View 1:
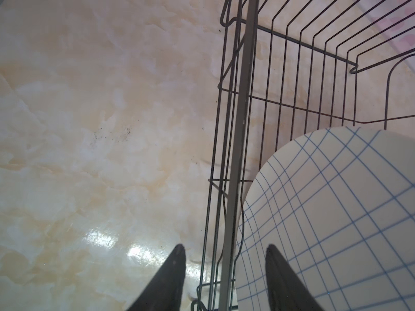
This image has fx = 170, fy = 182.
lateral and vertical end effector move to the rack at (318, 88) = 18 cm to the right; 5 cm up.
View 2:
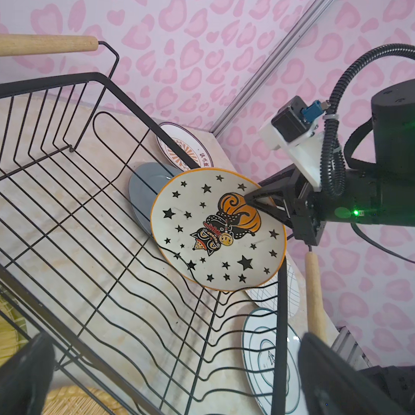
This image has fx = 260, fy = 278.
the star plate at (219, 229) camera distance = 41 cm.
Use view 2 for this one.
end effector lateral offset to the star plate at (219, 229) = 8 cm to the right.
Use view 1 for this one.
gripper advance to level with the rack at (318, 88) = 27 cm.
